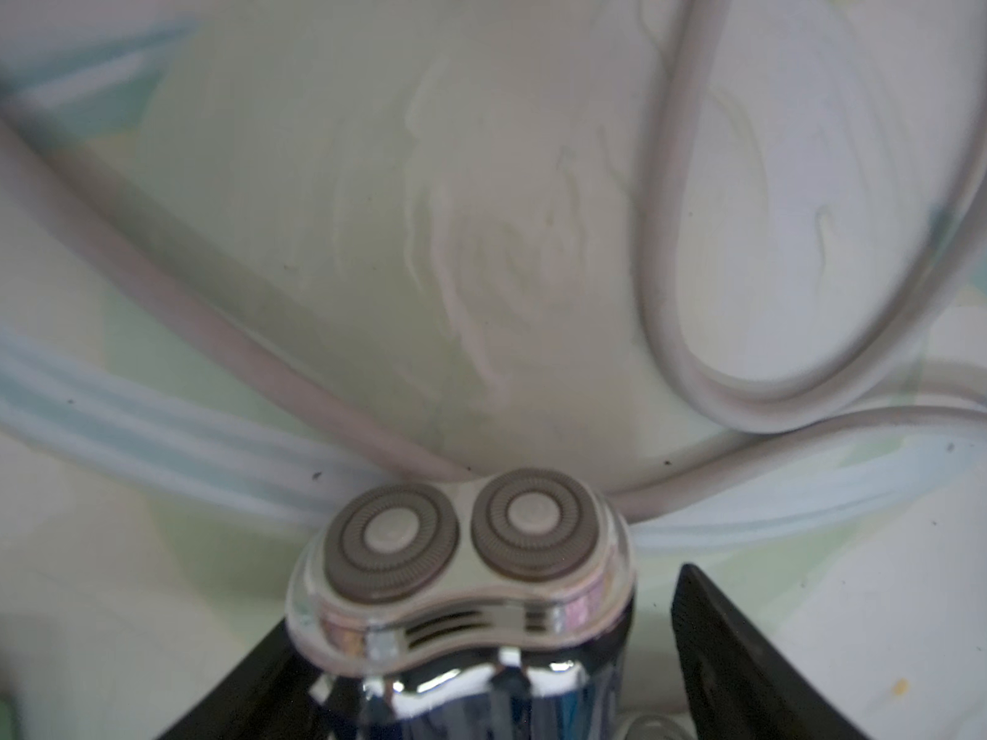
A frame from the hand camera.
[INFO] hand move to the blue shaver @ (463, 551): 0.3 inches to the left / 1.3 inches up / 0.6 inches back.
